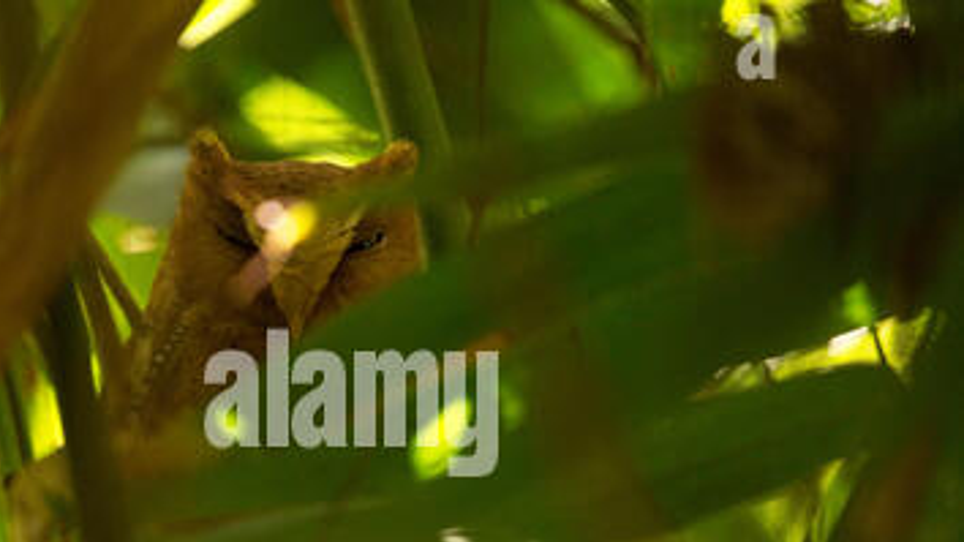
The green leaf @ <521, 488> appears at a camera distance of 63 centimeters.
